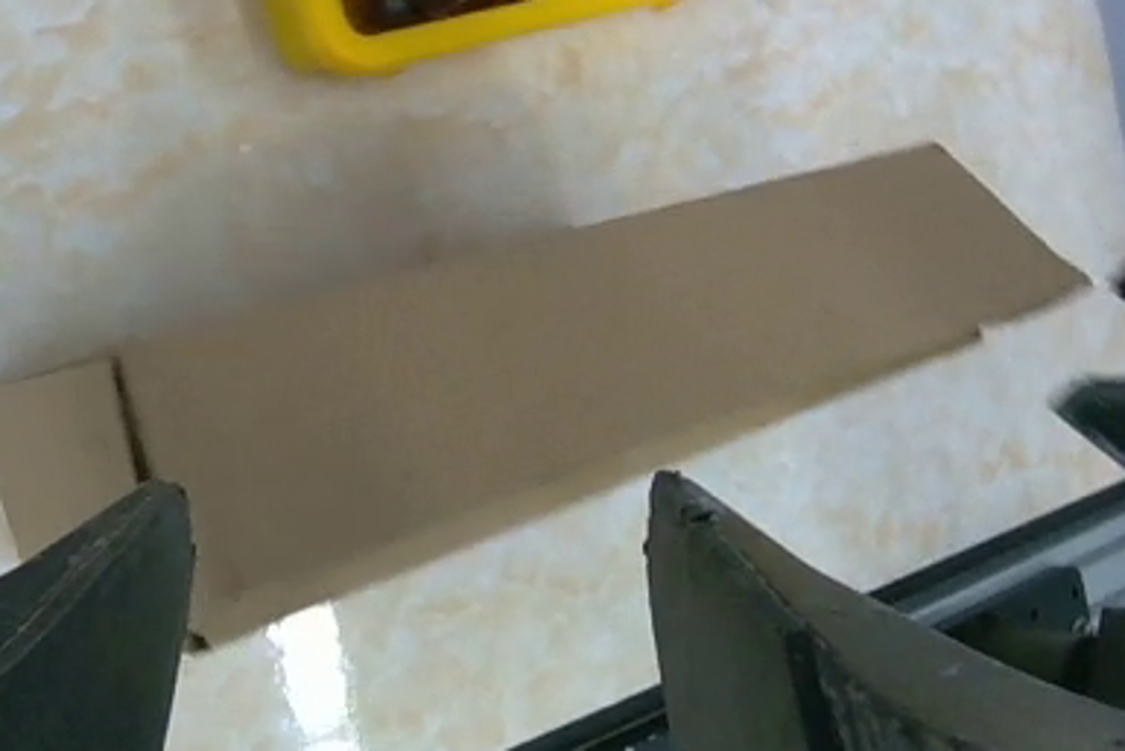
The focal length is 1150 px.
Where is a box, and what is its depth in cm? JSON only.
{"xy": [355, 431], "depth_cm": 22.7}
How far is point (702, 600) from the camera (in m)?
0.119
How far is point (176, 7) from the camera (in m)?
0.421
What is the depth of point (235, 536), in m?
0.208
